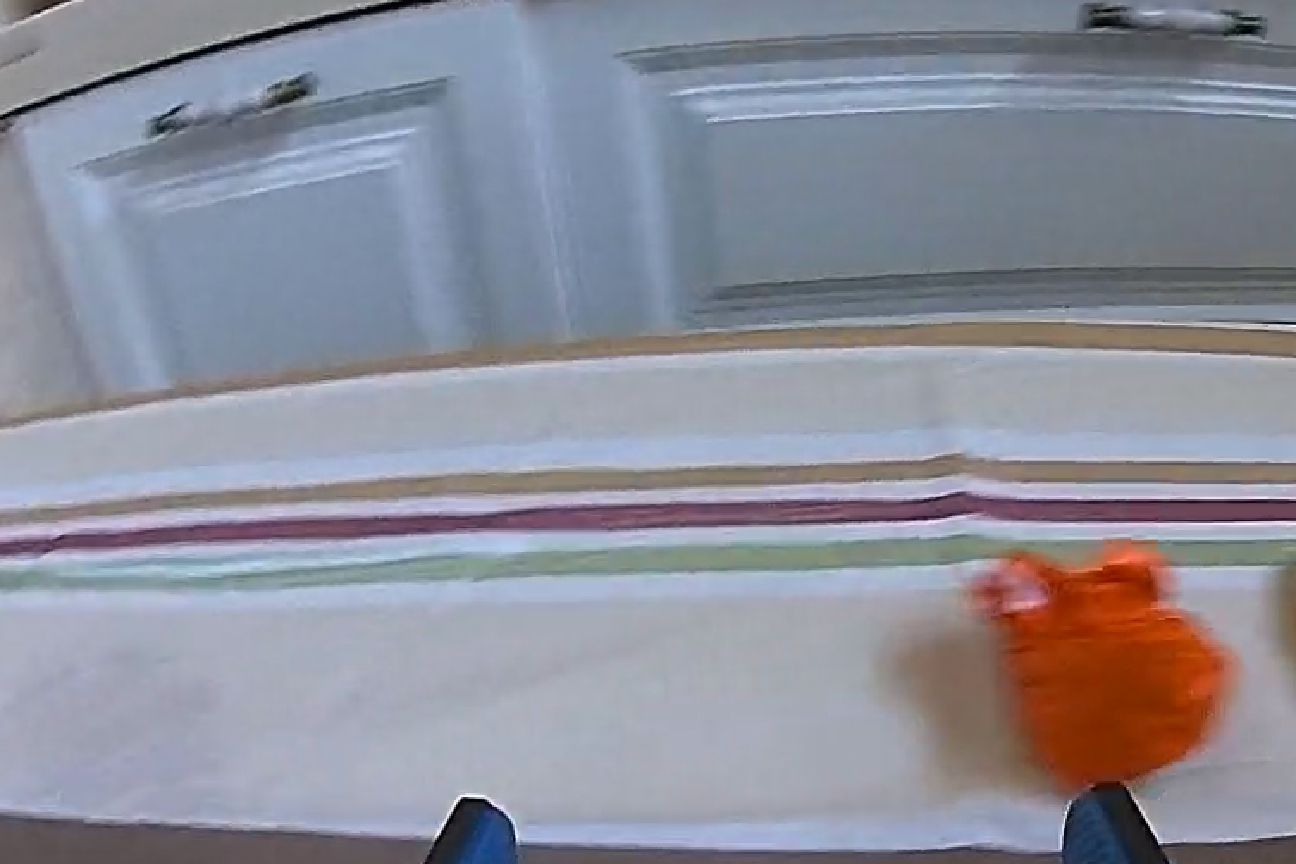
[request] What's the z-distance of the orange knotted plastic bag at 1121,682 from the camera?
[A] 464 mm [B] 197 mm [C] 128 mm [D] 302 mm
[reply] [B] 197 mm
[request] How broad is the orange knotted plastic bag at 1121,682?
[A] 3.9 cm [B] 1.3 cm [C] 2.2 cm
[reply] [A] 3.9 cm
